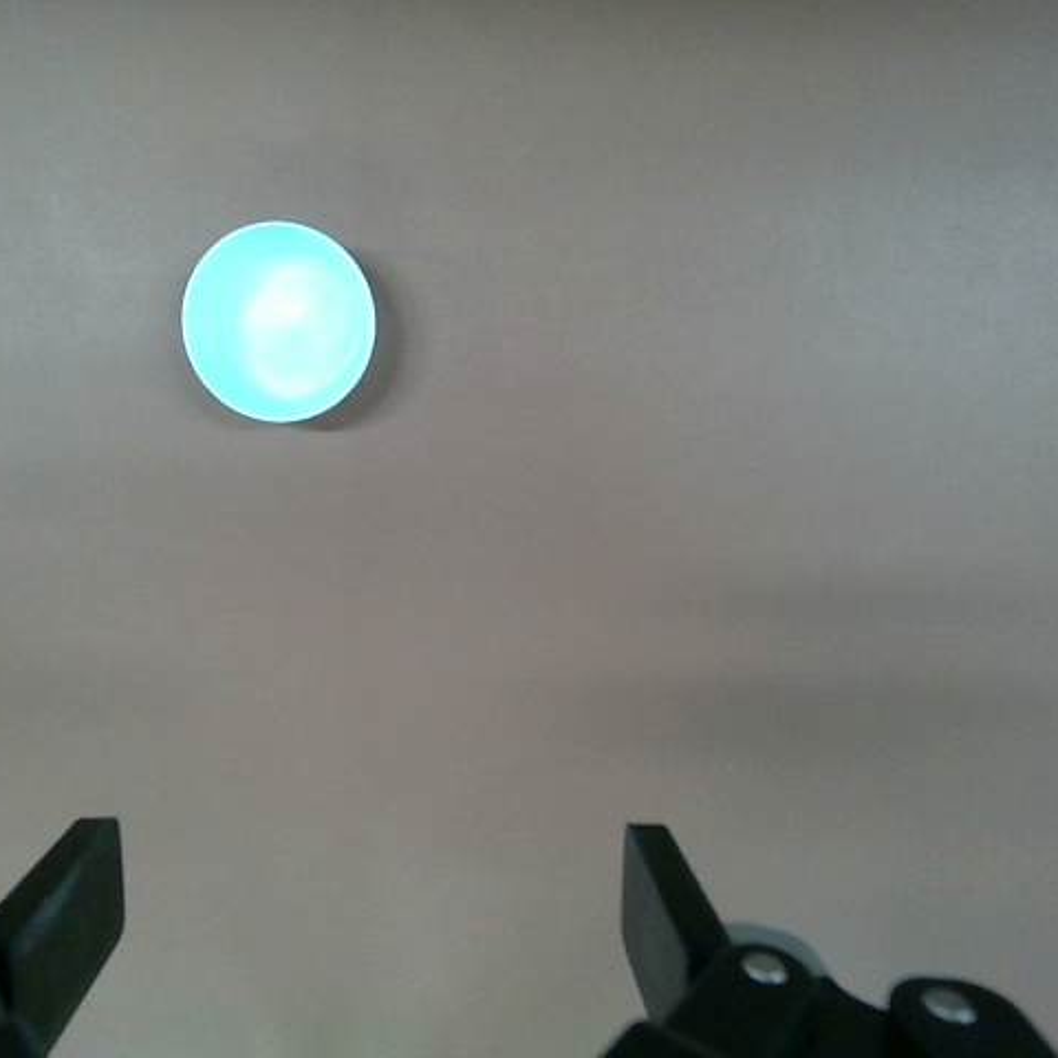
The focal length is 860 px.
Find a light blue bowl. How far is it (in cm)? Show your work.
Position in the image: (278, 303)
Opposite edges: (277, 221), (277, 422)
Apparent span = 422 − 221 = 201 px
True span ≈ 12.2 cm
Distance = focal length × true span ÷ apparent span = 860 × 12.2 ÷ 201 = 52.2 cm
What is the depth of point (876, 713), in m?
0.589
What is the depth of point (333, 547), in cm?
58.6
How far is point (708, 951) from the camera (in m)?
0.113
